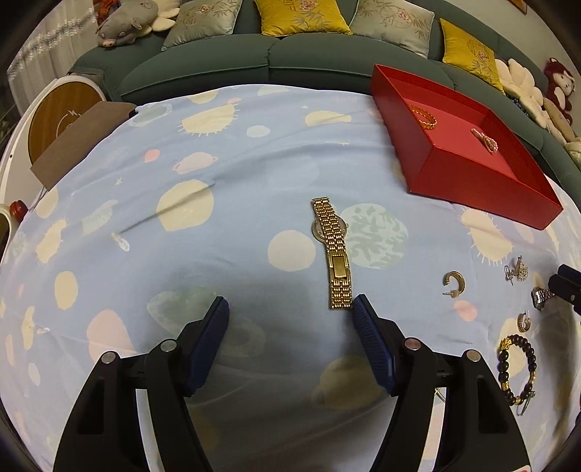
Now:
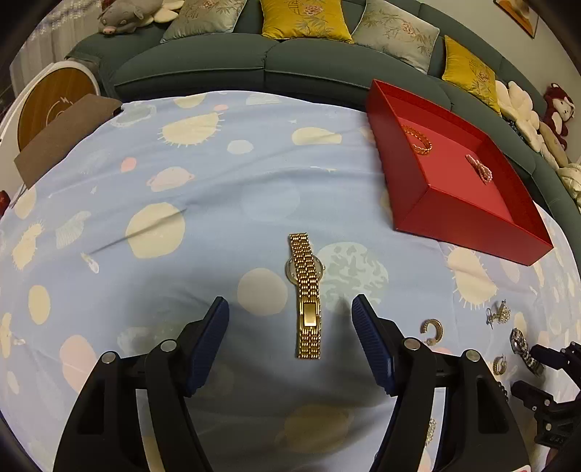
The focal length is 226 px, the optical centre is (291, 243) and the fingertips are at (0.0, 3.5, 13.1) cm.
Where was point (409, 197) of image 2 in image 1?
[418, 161]
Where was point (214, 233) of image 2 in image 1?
[242, 203]
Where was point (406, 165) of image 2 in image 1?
[413, 135]
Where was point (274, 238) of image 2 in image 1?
[299, 203]
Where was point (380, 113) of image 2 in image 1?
[384, 95]
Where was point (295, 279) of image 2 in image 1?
[321, 236]
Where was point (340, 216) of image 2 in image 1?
[357, 182]
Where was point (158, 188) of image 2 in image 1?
[183, 171]
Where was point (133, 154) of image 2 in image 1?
[154, 147]
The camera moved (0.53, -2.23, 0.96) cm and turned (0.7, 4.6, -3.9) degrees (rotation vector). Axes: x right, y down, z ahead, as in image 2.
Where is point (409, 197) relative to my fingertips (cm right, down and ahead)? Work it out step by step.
Match in image 1: (418, 161)
Lens distortion: too large to triangulate
Depth ≈ 13.9 cm
Right of the camera ≈ 8.2 cm
Down from the camera ≈ -3.2 cm
From the fingertips = (right, down, depth) - fingertips = (8.2, -3.2, 13.9) - (0.0, 3.5, 13.1) = (8.2, -6.7, 0.8) cm
Between the fingers? no
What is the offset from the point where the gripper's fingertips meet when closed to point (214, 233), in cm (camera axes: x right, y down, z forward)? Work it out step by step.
Match in image 1: (242, 203)
Lens distortion: small
With the camera's turn undone = (242, 203) rotated by (-0.7, -4.6, 3.9) degrees = (226, 201)
Parallax in y = 201 - 233 = -32 px
Pixels from centre = 201 - 243 = -42 px
Depth = (focal length * move down - pixels from centre * move ahead) / parallax = (226 * (-2.23) - (-42) * 0.96) / (-32) = (-503.98 - (-40.32)) / (-32) = -463.66 / (-32) = 14.5 cm
Right of the camera ≈ -5.2 cm
Down from the camera ≈ -0.7 cm
From the fingertips = (right, down, depth) - fingertips = (-5.2, -0.7, 14.5) - (0.0, 3.5, 13.1) = (-5.2, -4.2, 1.4) cm
Between the fingers? no
